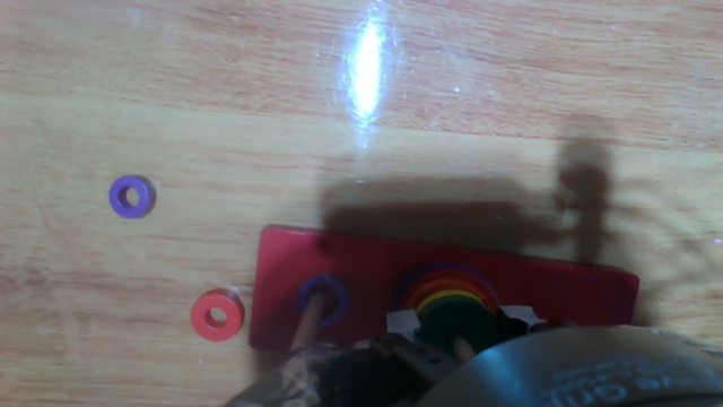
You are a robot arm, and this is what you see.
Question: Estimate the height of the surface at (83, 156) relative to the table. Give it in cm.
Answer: 0.0 centimetres

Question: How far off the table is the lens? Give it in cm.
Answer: 24.4 centimetres

